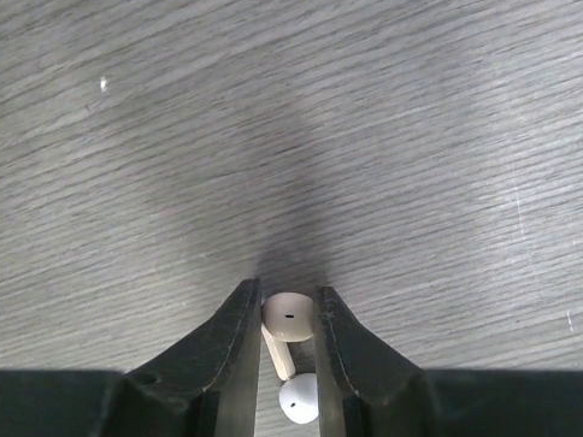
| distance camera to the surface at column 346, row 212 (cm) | 14.3 |
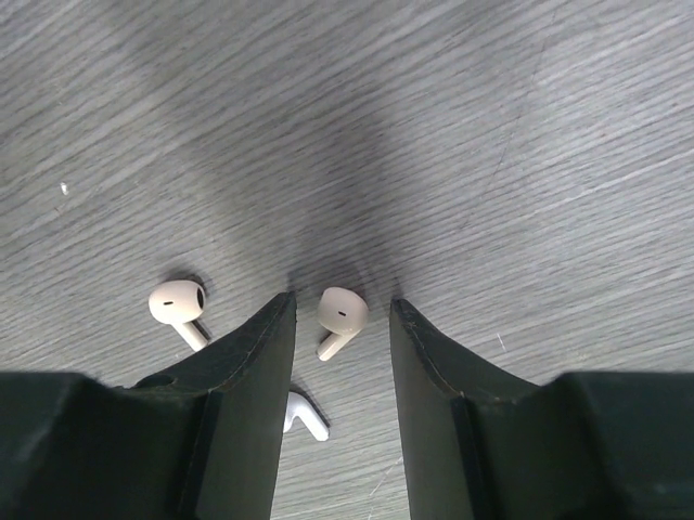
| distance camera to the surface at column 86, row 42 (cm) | 12.1 |
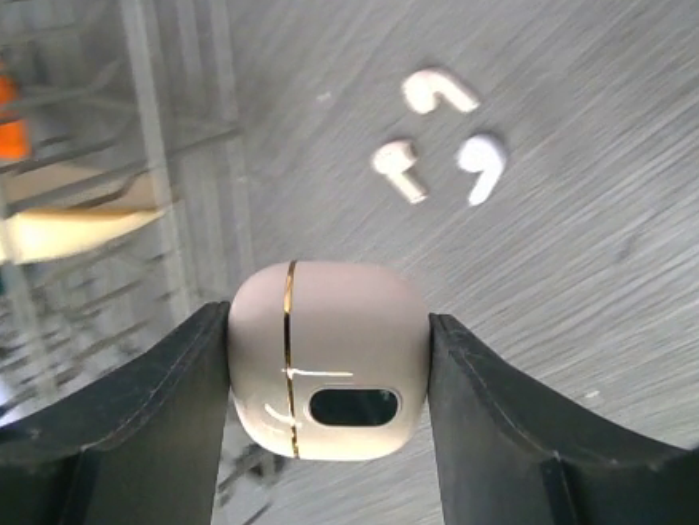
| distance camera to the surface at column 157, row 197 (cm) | 28.8 |
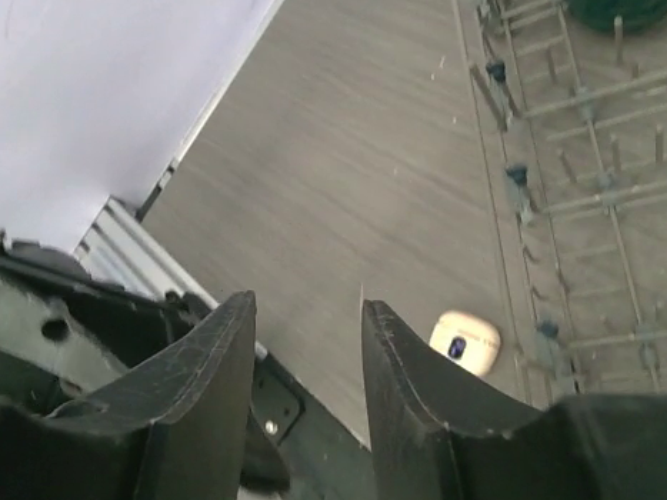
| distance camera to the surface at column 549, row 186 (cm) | 46.1 |
